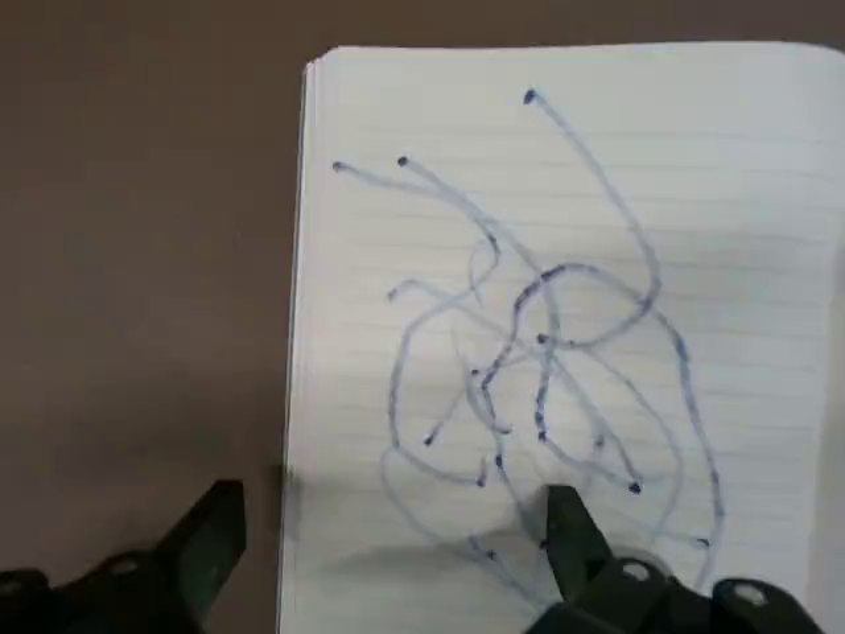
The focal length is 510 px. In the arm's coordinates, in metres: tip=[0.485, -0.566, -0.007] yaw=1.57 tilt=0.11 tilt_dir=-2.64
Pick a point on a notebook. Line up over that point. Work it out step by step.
Notebook: pixel (568, 278)
Spot straight below the gripper: (397, 490)
Offset right in the picture: about 0.049 m
Offset up in the picture: about 0.063 m
Picture right, in the arm's axes = (cos(yaw), sin(yaw)) = (cos(1.57), sin(1.57)) = (0.001, 1.000)
Picture up, in the arm's axes = (-sin(yaw), cos(yaw)) = (-1.000, 0.001)
Move = offset right * picture right + offset up * picture up = 0.049 * (0.001, 1.000) + 0.063 * (-1.000, 0.001) = (-0.063, 0.049) m
New position = tip + move = (0.485, -0.566) + (-0.063, 0.049) = (0.422, -0.517) m
Length of the move = sqrt((-0.063)^2 + 0.049^2) = 0.080 m
Lined up already (within 0.02 m)? 0.080 >= 0.02, so no
